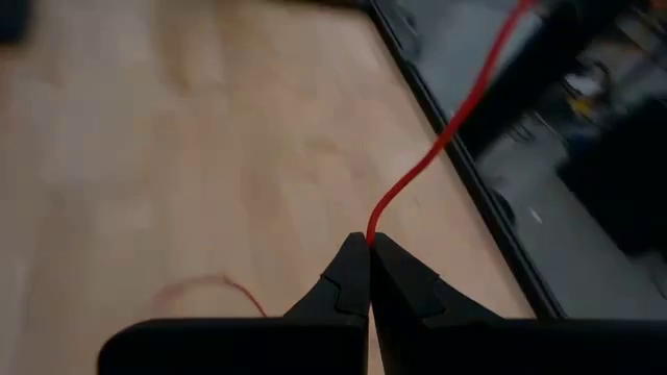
Prompt: Distance of the spot at pixel 618,302 from the lens? Tell me briefly.
Response: Close to 151.7 cm.

Prompt: Tell me the distance from the viewpoint to the spot at pixel 206,156. Tell me briefly.
Response: The spot at pixel 206,156 sits about 37.1 cm away.

Prompt: Could you check if the spot at pixel 342,125 is closer to the camera than 20 cm? (yes/no)
Response: No

Prompt: In terms of depth, which comes first from the camera: the spot at pixel 35,229 or the spot at pixel 388,91? Tell me briefly.
Response: the spot at pixel 35,229

Prompt: Tell me the distance from the viewpoint to the spot at pixel 314,142. Tell me briefly.
Response: 43.2 cm, roughly.

